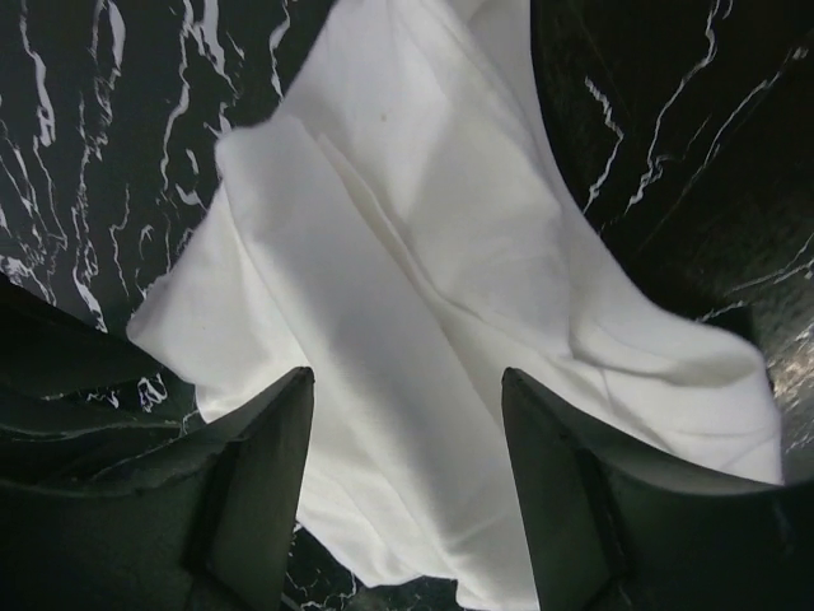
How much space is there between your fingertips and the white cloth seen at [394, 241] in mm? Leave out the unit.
60
